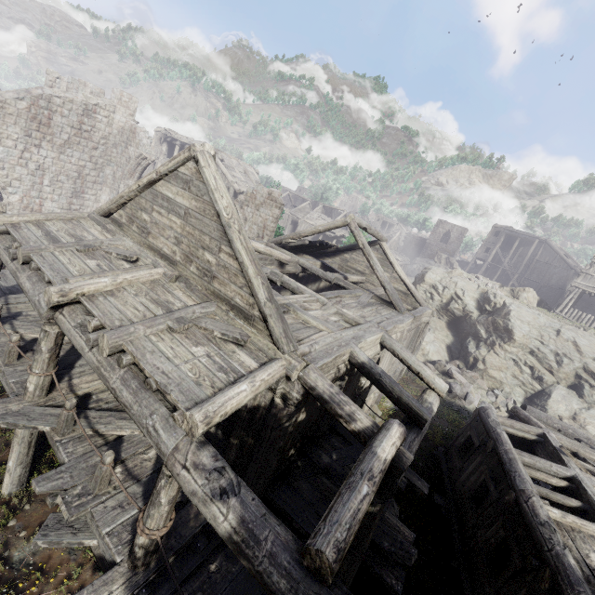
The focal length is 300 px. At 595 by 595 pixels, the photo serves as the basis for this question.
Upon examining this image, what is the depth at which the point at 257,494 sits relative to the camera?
6145 mm

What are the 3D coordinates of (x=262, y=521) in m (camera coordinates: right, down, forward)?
(-0.42, 2.72, 3.62)

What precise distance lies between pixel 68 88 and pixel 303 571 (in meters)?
36.4

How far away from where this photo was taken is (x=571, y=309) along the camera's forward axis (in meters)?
25.6

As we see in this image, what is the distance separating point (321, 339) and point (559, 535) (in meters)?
6.93

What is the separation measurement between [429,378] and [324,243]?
36.1ft

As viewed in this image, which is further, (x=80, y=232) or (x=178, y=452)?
(x=80, y=232)

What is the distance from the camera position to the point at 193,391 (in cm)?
476

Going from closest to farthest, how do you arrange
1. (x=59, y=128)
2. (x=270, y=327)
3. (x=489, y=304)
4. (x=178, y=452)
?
(x=178, y=452) < (x=270, y=327) < (x=59, y=128) < (x=489, y=304)

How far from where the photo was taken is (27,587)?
230 inches

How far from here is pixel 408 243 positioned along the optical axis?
217 feet

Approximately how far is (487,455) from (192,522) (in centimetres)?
974

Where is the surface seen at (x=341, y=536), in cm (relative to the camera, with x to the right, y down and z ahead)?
(50, 273, 339)

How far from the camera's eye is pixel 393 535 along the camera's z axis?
6312 mm

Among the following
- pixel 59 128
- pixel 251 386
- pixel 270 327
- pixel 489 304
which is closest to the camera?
pixel 251 386

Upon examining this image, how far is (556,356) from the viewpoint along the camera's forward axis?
1984cm

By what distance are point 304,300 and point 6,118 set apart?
22.0 meters

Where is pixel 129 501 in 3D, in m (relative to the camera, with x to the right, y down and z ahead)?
(-3.07, 3.73, 5.44)

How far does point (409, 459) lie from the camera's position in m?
4.94

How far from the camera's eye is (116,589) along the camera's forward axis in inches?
171

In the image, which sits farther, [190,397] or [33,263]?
[33,263]

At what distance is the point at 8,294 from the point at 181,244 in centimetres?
687

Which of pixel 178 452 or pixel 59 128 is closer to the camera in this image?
pixel 178 452
